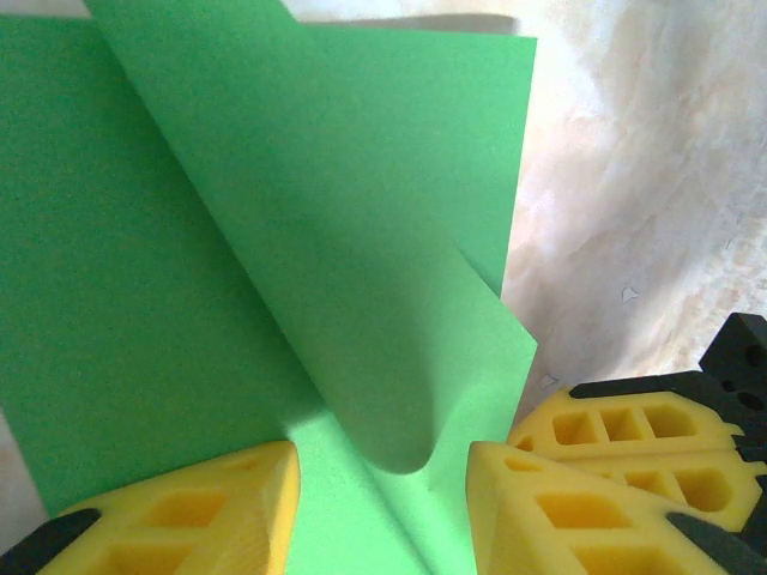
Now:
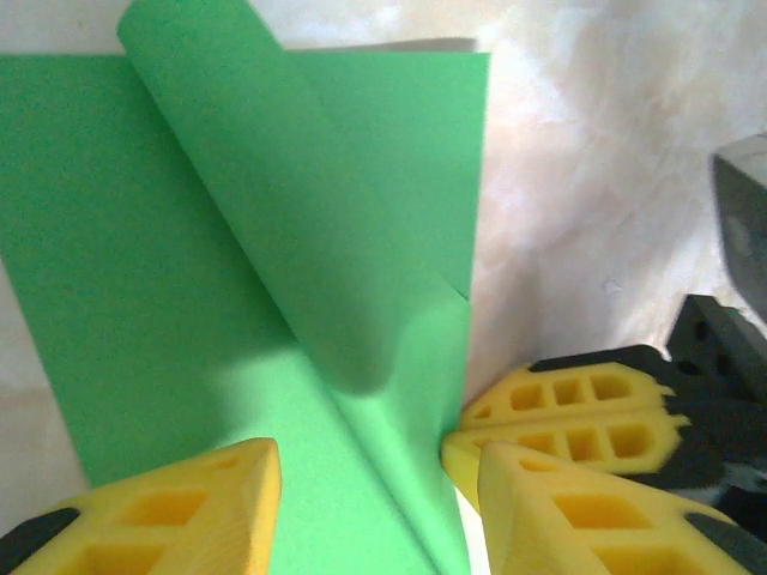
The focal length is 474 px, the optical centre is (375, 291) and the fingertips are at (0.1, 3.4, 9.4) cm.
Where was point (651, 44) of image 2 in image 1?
[686, 32]
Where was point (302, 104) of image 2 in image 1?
[330, 90]
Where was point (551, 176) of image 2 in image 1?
[581, 177]
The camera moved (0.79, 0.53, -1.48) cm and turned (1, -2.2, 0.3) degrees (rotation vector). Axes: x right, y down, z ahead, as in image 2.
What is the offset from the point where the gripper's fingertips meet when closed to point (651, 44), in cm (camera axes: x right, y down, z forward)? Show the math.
Match in image 1: (686, 32)
Lens distortion: small
Corrected for the turn = (686, 32) rotated by (-1, 2.2, -0.3) degrees = (708, 34)
Disparity in x = 708 - 651 = 57 px
Pixels from centre = 708 - 375 = 333 px
Depth = (focal length × move right - pixels from centre × move ahead) / disparity = (474 × 0.79 - 333 × (-1.48)) / 57 = (374.46 - (-492.84)) / 57 = 867.3 / 57 = 15.2 cm
Right of the camera ≈ 9.0 cm
Down from the camera ≈ -8.0 cm
From the fingertips = (right, down, depth) - fingertips = (9.0, -8.0, 15.2) - (0.1, 3.4, 9.4) = (8.9, -11.4, 5.8) cm
If I closed now, would that point be between the fingertips? no
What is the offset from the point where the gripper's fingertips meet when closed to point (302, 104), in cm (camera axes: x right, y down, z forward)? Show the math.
Match in image 1: (330, 90)
Lens distortion: small
Corrected for the turn = (330, 90) rotated by (-1, 2.2, -0.3) degrees = (348, 100)
Disparity in x = 348 - 302 = 46 px
Pixels from centre = 348 - 375 = -27 px
Depth = (focal length × move right - pixels from centre × move ahead) / disparity = (474 × 0.79 - (-27) × (-1.48)) / 46 = (374.46 - 39.96) / 46 = 334.5 / 46 = 7.3 cm
Right of the camera = (x - centre x) × depth / focal length = (302 - 375) × 7.3 / 474 = -1.1 cm
Down from the camera = (y - centre y) × depth / focal length = (104 - 291) × 7.3 / 474 = -2.9 cm
From the fingertips = (right, down, depth) - fingertips = (-1.1, -2.9, 7.3) - (0.1, 3.4, 9.4) = (-1.2, -6.3, -2.1) cm
If I closed now, would that point be between the fingertips? no
